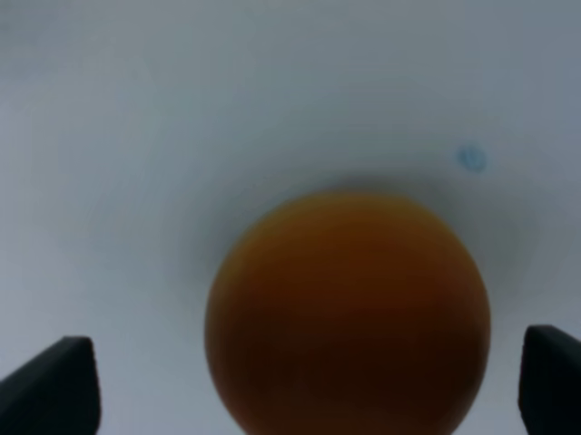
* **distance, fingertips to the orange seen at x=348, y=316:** 1.3 cm.
